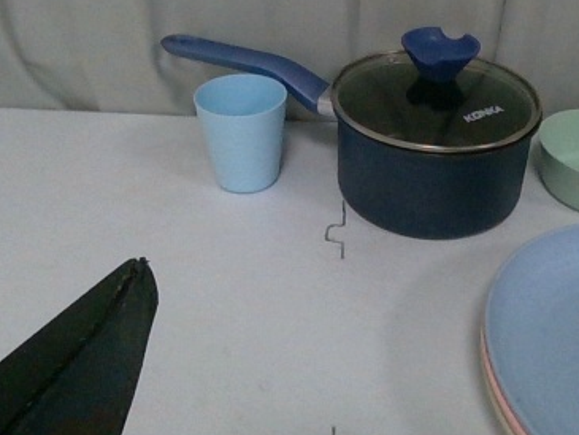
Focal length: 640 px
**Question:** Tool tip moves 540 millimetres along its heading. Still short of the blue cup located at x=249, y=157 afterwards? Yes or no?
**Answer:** No

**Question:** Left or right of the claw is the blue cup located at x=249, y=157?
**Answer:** Left

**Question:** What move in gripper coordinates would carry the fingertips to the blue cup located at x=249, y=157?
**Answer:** Left by 85 millimetres, down by 213 millimetres, forward by 369 millimetres

